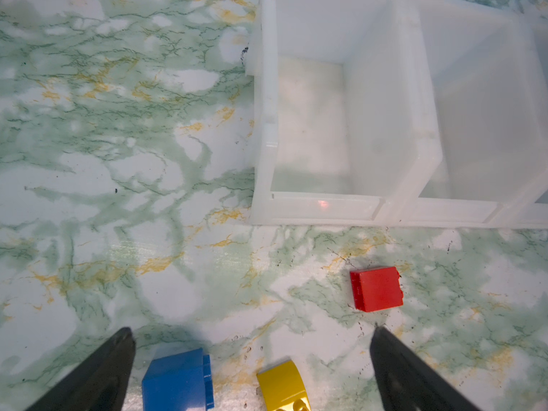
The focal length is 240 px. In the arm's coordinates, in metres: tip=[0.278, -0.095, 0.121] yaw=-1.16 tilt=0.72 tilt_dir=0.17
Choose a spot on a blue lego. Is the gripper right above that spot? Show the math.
Blue lego: at (177, 380)
Spot straight below the gripper: (219, 299)
Offset right in the image ≈ -0.031 m
Offset up in the image ≈ -0.043 m
Image right, in the arm's axes = (cos(yaw), sin(yaw)) = (cos(-1.16), sin(-1.16)) = (0.399, -0.917)
Image up, in the arm's axes = (-sin(yaw), cos(yaw)) = (0.917, 0.399)
Move = offset right × image right + offset up × image up = -0.031 × (0.399, -0.917) + (-0.043) × (0.917, 0.399) = (-0.052, 0.011) m
New position = tip + move = (0.278, -0.095) + (-0.052, 0.011) = (0.226, -0.084) m
Distance to move = √((-0.052)² + 0.011²) = 0.053 m
Lined up (within 0.02 m)? 0.053 ≥ 0.02, so no
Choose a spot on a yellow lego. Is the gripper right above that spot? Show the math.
Yellow lego: at (285, 395)
Spot straight below the gripper: (219, 299)
Offset right in the image ≈ 0.048 m
Offset up in the image ≈ -0.063 m
Image right, in the arm's axes = (cos(yaw), sin(yaw)) = (cos(-1.16), sin(-1.16)) = (0.399, -0.917)
Image up, in the arm's axes = (-sin(yaw), cos(yaw)) = (0.917, 0.399)
Move = offset right × image right + offset up × image up = 0.048 × (0.399, -0.917) + (-0.063) × (0.917, 0.399) = (-0.039, -0.069) m
New position = tip + move = (0.278, -0.095) + (-0.039, -0.069) = (0.239, -0.164) m
Distance to move = √((-0.039)² + (-0.069)²) = 0.079 m
Lined up (within 0.02 m)? 0.079 ≥ 0.02, so no
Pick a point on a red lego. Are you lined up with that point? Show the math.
Red lego: at (376, 290)
Spot straight below the gripper: (219, 299)
Offset right in the image ≈ 0.136 m
Offset up in the image ≈ 0.004 m
Image right, in the arm's axes = (cos(yaw), sin(yaw)) = (cos(-1.16), sin(-1.16)) = (0.399, -0.917)
Image up, in the arm's axes = (-sin(yaw), cos(yaw)) = (0.917, 0.399)
Move = offset right × image right + offset up × image up = 0.136 × (0.399, -0.917) + 0.004 × (0.917, 0.399) = (0.058, -0.123) m
New position = tip + move = (0.278, -0.095) + (0.058, -0.123) = (0.336, -0.218) m
Distance to move = √(0.058² + (-0.123)²) = 0.136 m
Lined up (within 0.02 m)? 0.136 ≥ 0.02, so no
